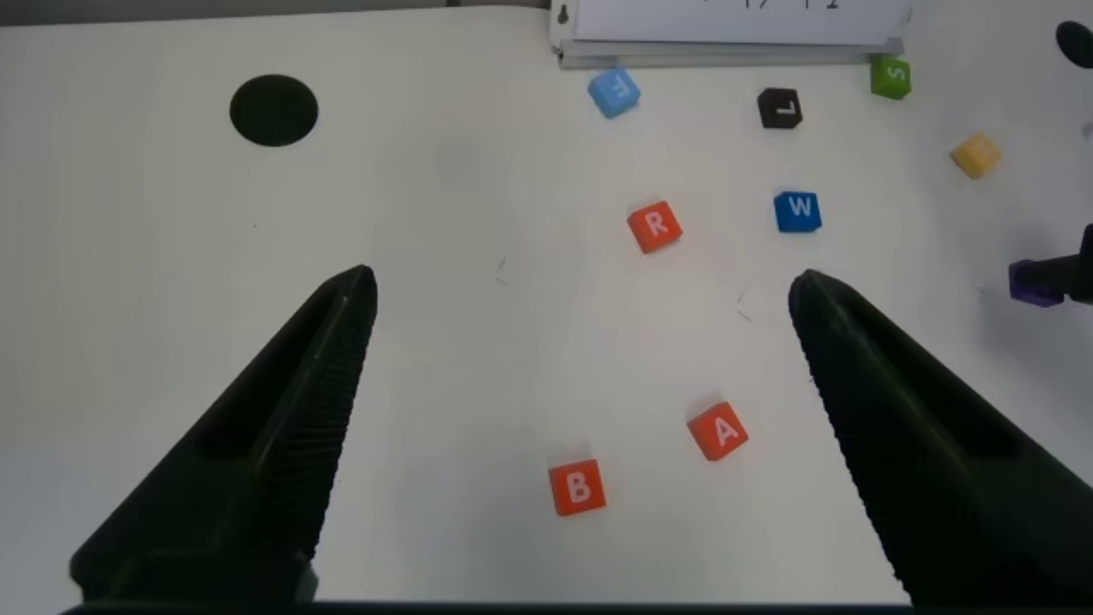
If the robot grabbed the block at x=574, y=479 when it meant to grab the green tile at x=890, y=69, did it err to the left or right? left
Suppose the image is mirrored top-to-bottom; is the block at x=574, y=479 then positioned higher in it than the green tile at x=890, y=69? yes
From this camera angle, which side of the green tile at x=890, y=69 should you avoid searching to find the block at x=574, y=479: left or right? right
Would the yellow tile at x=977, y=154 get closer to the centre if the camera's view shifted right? yes
